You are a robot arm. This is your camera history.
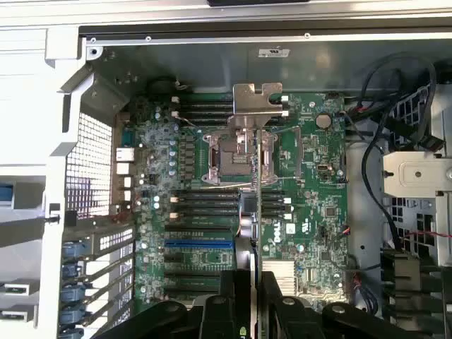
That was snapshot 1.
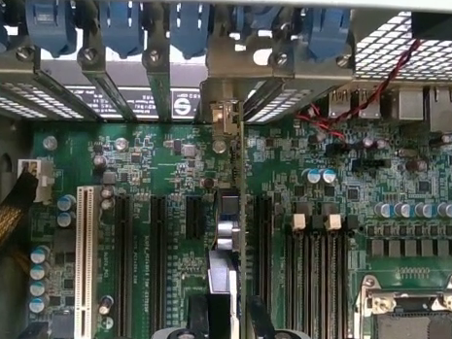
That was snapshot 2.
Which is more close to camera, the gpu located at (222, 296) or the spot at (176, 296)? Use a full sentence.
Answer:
From the camera's viewpoint, the closer of the gpu located at (222, 296) and the spot at (176, 296) is the gpu located at (222, 296).
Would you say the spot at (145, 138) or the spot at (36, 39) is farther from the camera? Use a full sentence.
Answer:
Between the spot at (145, 138) and the spot at (36, 39), the object deeper in the scene is the spot at (145, 138).
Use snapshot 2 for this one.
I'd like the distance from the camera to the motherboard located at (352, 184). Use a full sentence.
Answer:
The image puts the motherboard located at (352, 184) at a depth of 24.2 cm.
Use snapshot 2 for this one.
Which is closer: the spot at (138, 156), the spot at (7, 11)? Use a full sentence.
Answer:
Between the spot at (138, 156) and the spot at (7, 11), the lens is nearest to the spot at (7, 11).
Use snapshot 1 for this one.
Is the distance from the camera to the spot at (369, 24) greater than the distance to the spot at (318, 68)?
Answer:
no
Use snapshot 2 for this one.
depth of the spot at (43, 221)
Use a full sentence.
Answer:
The range from the camera to the spot at (43, 221) is 21.5 cm.
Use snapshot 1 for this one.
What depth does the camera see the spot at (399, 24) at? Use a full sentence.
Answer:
Along the camera's viewing axis, the spot at (399, 24) is 23.1 cm out.
